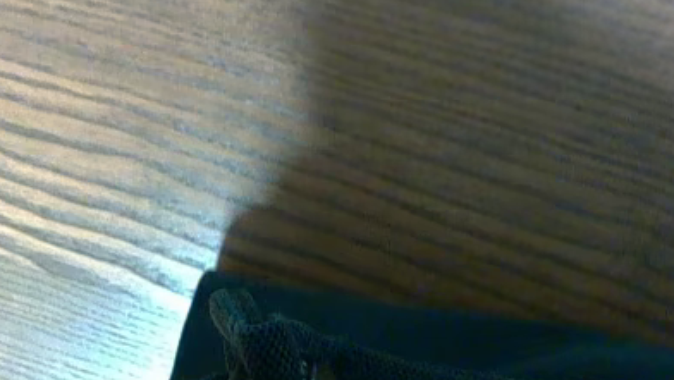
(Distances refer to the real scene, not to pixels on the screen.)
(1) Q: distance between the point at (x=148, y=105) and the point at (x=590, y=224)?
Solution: 18.0 centimetres
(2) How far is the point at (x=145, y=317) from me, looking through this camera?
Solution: 22.5 centimetres
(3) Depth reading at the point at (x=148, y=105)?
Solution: 21.8 centimetres
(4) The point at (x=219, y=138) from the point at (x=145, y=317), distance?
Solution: 8.0 centimetres
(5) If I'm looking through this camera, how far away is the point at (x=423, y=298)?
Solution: 22.7 centimetres
